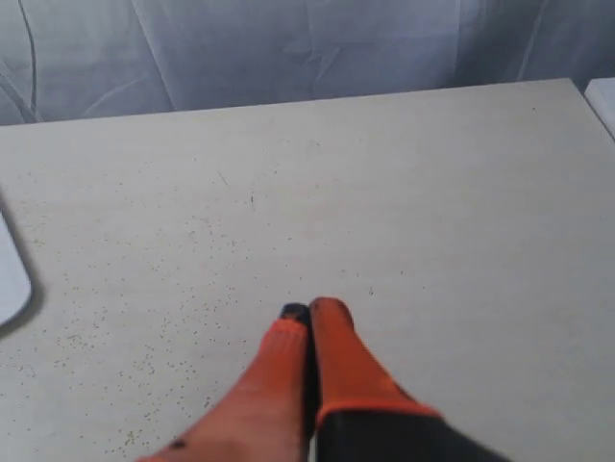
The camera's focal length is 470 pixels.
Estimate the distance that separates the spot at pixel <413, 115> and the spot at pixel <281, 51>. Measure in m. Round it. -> The actual distance between the spot at pixel <413, 115> and the spot at pixel <281, 51> is close to 0.24 metres.
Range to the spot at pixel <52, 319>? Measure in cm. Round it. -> The camera is separated from the spot at pixel <52, 319> by 48 centimetres.
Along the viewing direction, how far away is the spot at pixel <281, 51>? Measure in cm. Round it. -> The spot at pixel <281, 51> sits 74 centimetres from the camera.
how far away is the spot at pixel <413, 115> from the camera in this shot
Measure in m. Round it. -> The depth of the spot at pixel <413, 115> is 0.64 metres.
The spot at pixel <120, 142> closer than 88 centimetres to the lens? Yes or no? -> Yes.
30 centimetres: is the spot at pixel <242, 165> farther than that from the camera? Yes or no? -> Yes.
